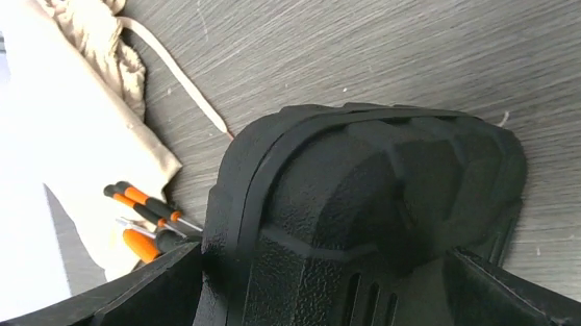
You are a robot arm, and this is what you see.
Would the large screwdriver seen at [123, 186] survive a crop that discards the left half of the image?
Answer: no
To measure how far the large screwdriver seen at [123, 186] is from the gripper, holding the tape's zero end at the gripper, which way would the tape run as seen from the camera, left or right?
Answer: left
